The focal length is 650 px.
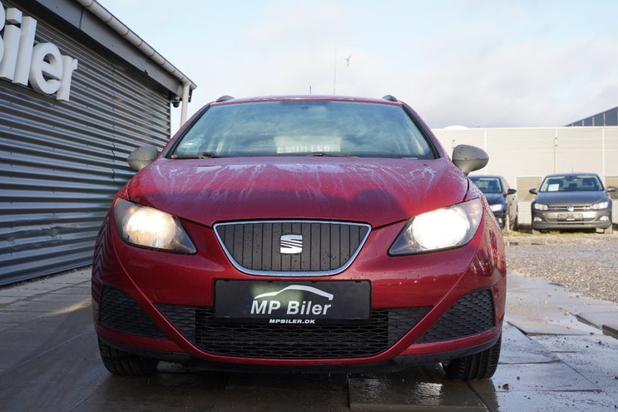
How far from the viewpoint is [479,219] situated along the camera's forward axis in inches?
109

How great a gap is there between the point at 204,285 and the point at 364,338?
63 cm

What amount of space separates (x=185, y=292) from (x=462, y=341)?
109 cm

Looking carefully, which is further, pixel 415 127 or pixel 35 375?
pixel 415 127

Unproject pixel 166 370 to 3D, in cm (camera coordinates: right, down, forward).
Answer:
(-71, 82, 326)

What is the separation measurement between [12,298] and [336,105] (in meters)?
3.57

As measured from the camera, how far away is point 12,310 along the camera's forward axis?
16.7ft

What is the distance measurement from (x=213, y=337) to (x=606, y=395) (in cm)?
174

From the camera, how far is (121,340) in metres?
2.63

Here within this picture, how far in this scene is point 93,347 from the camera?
379 cm

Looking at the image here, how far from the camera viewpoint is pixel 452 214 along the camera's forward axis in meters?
2.68

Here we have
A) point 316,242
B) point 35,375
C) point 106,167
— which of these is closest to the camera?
point 316,242

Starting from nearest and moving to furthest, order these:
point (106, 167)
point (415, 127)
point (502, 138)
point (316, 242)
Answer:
point (316, 242)
point (415, 127)
point (106, 167)
point (502, 138)

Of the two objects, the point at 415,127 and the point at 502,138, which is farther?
the point at 502,138

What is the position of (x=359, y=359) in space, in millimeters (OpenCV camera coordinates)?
(189, 576, 2470)

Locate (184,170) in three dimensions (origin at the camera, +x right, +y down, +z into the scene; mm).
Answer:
(-581, -167, 3027)

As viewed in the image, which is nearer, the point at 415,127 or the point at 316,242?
the point at 316,242

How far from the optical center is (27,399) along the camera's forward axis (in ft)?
9.12

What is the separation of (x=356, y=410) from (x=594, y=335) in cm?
222

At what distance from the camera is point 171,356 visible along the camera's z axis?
2528 millimetres

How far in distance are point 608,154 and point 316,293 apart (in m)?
28.8

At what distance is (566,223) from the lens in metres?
14.9

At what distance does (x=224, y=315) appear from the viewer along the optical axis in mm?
2424
